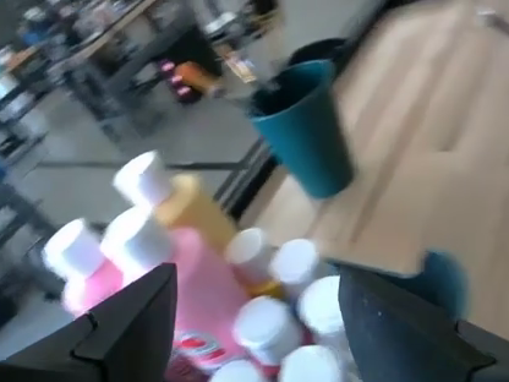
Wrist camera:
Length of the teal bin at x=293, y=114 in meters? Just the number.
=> 0.120
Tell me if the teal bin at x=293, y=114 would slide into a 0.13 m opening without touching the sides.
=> yes
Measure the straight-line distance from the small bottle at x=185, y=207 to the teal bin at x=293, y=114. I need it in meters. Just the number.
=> 0.141
